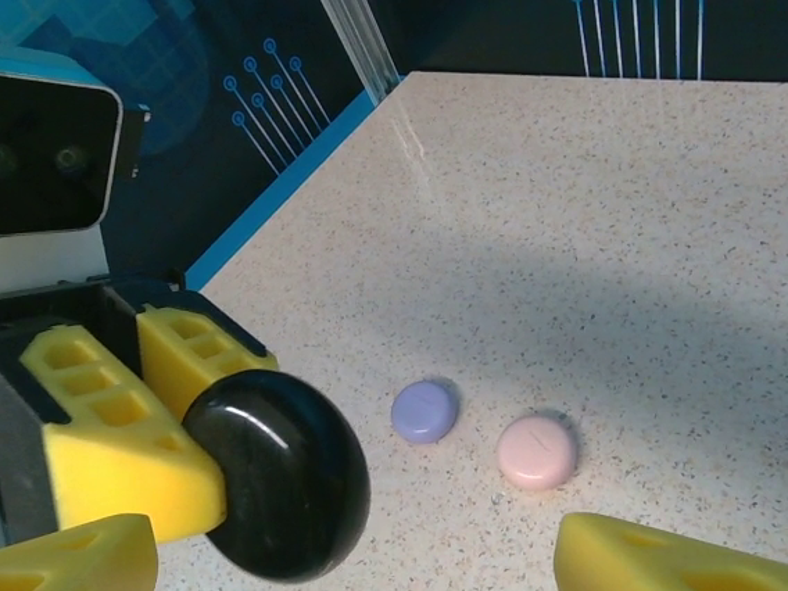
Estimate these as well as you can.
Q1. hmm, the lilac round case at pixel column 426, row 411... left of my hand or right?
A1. right

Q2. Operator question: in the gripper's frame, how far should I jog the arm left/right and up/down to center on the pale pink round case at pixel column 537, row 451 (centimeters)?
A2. right by 11.8 cm, down by 14.2 cm

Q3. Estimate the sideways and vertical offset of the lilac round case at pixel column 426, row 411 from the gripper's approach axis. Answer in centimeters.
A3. right by 5.6 cm, down by 15.1 cm

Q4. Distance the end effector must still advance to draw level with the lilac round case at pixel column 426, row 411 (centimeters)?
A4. 26.5 cm

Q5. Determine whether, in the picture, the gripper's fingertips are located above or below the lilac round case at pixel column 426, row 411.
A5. below

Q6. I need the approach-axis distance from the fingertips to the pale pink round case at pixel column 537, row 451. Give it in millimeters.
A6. 206 mm

